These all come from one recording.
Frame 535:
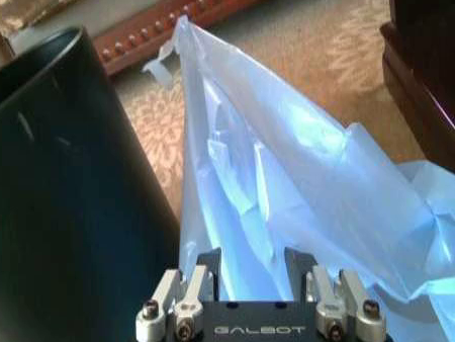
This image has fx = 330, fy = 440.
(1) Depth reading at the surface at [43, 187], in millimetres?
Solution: 252
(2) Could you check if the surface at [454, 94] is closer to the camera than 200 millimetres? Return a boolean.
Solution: false
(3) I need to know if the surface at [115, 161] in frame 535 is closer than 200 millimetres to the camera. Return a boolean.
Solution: false
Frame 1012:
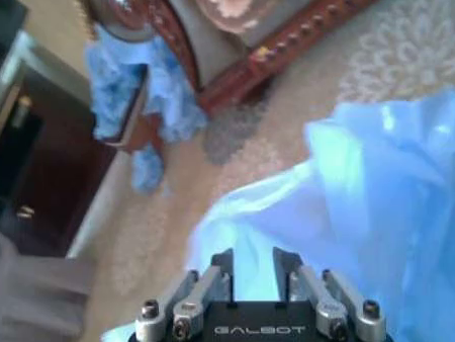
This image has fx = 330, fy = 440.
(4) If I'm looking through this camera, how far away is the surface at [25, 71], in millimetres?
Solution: 1962
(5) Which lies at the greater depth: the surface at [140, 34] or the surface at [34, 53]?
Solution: surface at [34, 53]
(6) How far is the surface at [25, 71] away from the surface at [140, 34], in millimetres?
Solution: 1411
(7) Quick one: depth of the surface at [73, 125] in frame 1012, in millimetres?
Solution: 2084
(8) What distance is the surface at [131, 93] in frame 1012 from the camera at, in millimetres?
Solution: 1511
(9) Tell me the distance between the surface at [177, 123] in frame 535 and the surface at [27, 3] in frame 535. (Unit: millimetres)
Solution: 409
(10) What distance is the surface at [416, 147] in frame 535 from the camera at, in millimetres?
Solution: 412
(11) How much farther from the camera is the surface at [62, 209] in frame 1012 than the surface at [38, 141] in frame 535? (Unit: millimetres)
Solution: 1854
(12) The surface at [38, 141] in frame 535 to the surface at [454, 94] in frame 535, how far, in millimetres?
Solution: 395
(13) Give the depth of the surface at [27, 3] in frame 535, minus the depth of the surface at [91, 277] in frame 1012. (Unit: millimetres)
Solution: -944
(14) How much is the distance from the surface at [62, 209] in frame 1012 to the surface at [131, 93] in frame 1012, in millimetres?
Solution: 956
